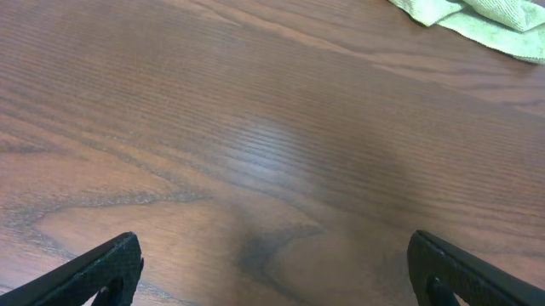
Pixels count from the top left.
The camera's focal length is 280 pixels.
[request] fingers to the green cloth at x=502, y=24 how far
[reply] ~442 mm
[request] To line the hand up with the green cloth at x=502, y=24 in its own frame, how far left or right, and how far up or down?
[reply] 297 mm to the right and 74 mm up
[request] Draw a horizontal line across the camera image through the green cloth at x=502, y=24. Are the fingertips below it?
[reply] yes
